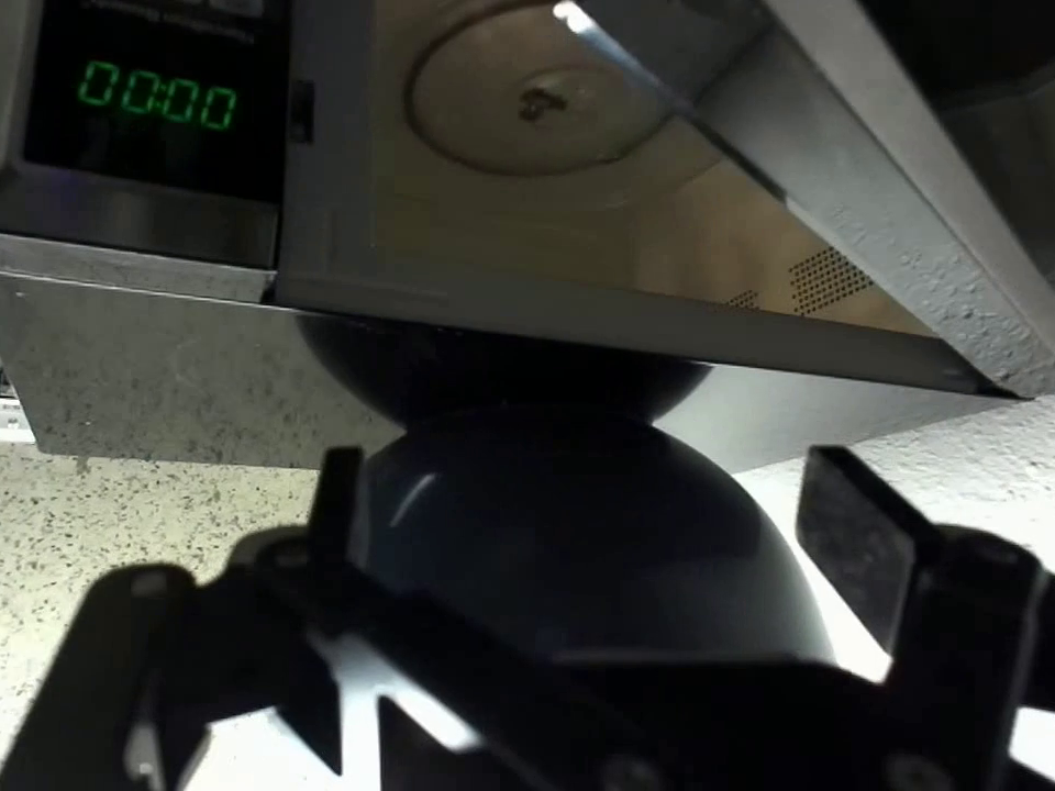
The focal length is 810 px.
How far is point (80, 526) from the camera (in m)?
0.531
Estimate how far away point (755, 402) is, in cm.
38.2
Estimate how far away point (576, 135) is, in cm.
56.7
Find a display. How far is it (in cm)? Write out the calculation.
Location: (158, 100)
Edge pixels: (32, 85), (286, 103)
Span in the image = sqrt((286 - 32)^2 + (103 - 85)^2) = 255 px
Actual span: about 7.3 cm
Distance = focal length * actual span / span in the image = 810 * 7.3 / 255 = 23.2 cm
